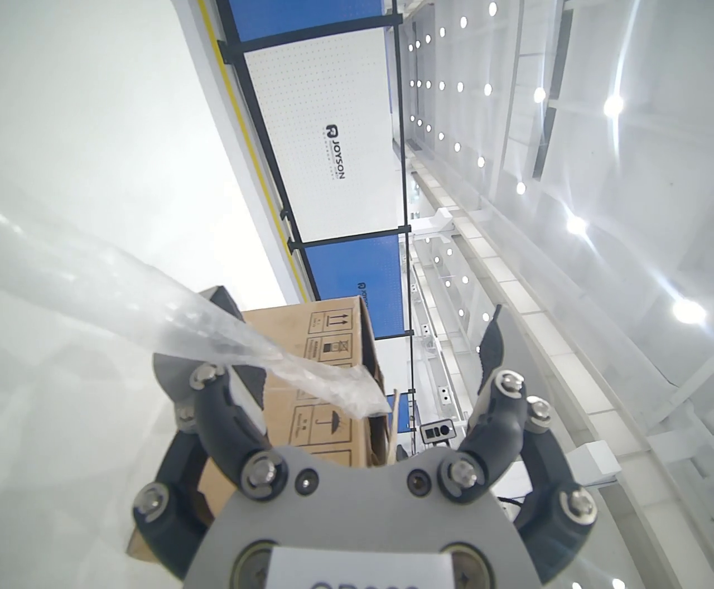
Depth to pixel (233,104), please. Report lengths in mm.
1715 mm
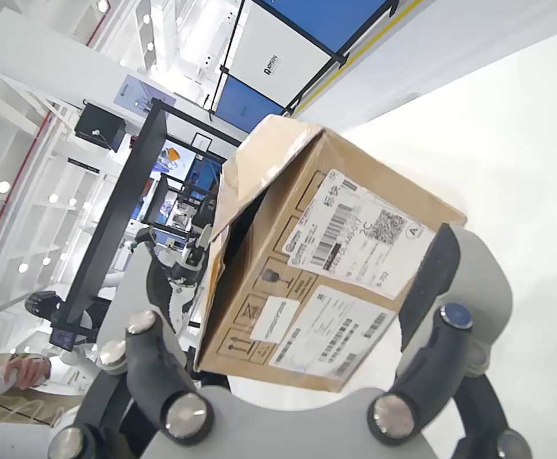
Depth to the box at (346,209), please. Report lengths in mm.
218 mm
